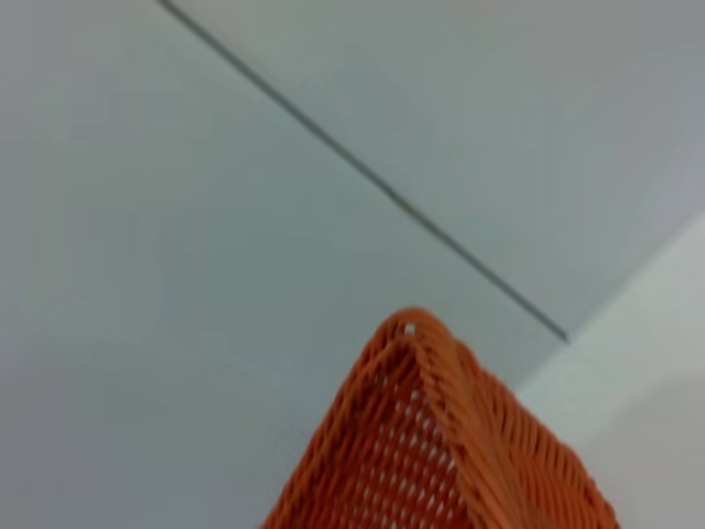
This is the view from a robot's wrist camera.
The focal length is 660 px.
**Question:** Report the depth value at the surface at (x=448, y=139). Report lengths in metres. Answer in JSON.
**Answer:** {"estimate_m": 0.384}

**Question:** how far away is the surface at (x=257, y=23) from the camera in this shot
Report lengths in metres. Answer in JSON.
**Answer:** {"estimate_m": 0.358}

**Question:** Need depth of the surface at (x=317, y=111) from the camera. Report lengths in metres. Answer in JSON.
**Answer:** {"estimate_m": 0.374}

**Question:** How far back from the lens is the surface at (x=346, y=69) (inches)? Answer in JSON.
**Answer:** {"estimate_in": 14.4}

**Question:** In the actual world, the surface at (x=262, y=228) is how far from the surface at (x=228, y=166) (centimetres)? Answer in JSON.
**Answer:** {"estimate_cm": 4.3}

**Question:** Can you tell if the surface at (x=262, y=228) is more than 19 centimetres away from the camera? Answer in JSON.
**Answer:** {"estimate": true}

